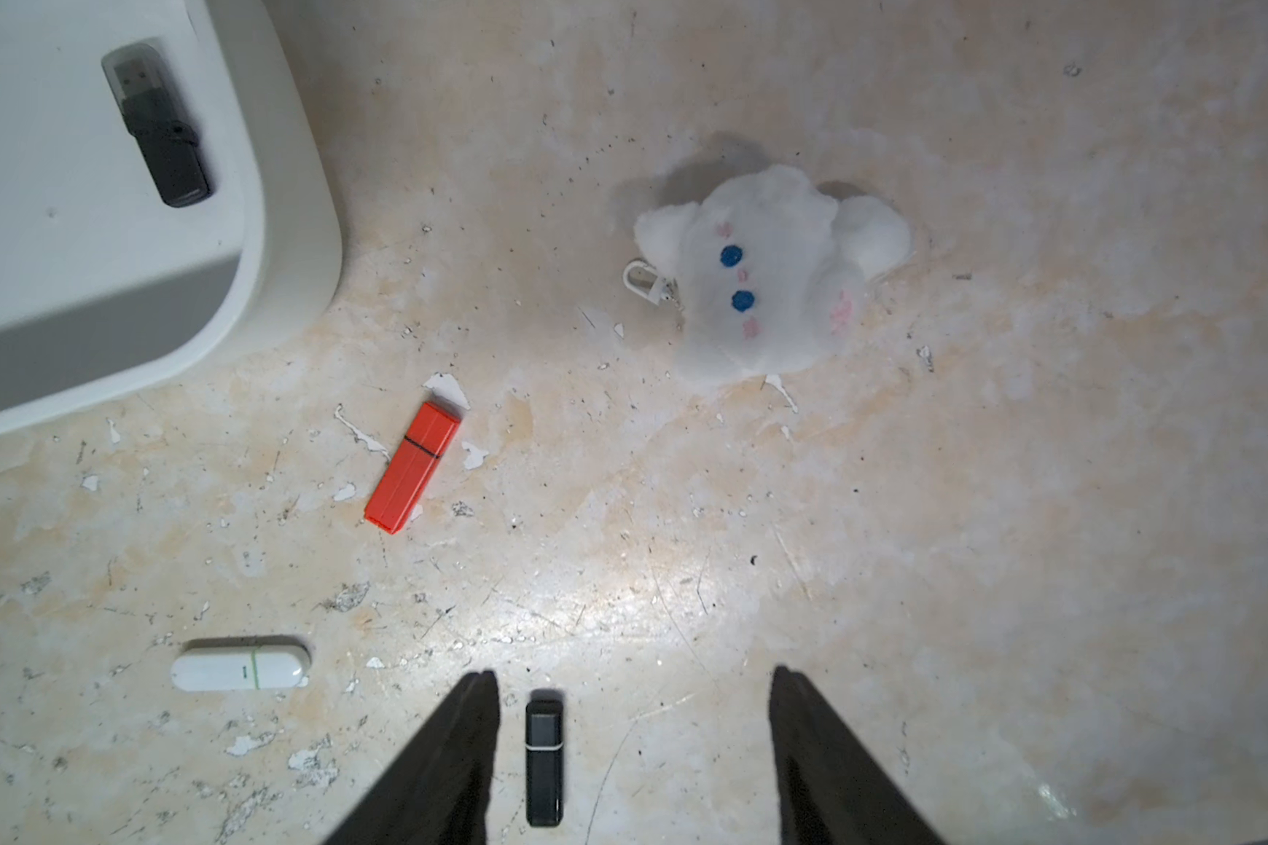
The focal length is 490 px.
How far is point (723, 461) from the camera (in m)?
0.217
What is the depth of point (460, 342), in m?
0.210
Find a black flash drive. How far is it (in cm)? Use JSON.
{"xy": [546, 709], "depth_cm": 22.6}
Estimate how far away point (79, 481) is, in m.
0.217
